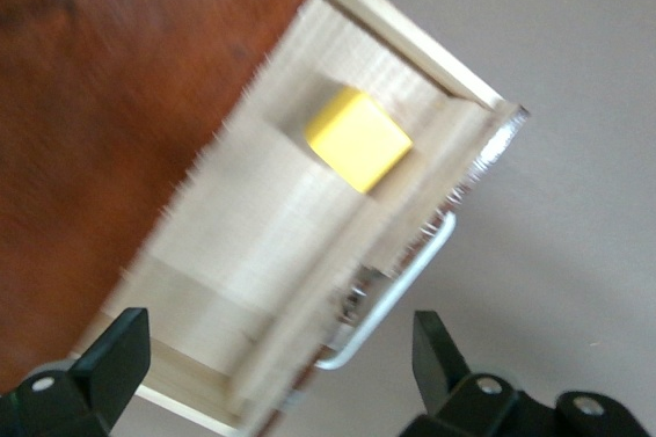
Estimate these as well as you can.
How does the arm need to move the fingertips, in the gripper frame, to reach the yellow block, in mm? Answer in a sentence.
Using the gripper's own axes, the move from the fingertips to the yellow block is 39 millimeters to the right, 69 millimeters up and 137 millimeters forward.
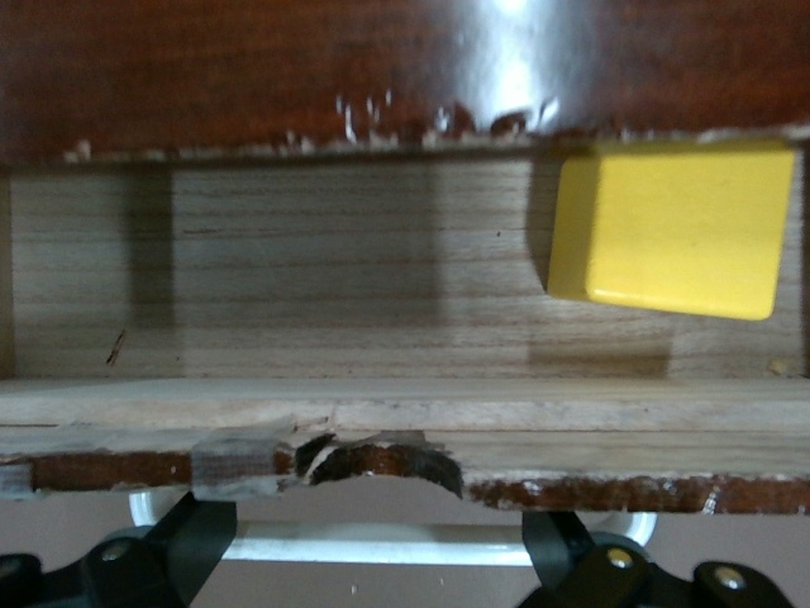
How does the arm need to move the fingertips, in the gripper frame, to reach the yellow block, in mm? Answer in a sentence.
Using the gripper's own axes, the move from the fingertips to the yellow block is 86 millimeters to the right, 88 millimeters up and 14 millimeters back.
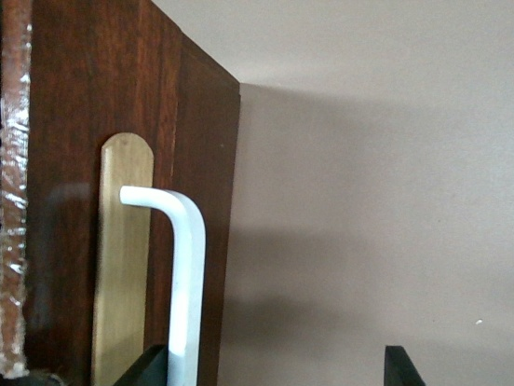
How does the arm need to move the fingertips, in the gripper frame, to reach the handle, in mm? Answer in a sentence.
Using the gripper's own axes, the move from the fingertips to the handle is 35 millimeters to the left, 68 millimeters up and 18 millimeters back.
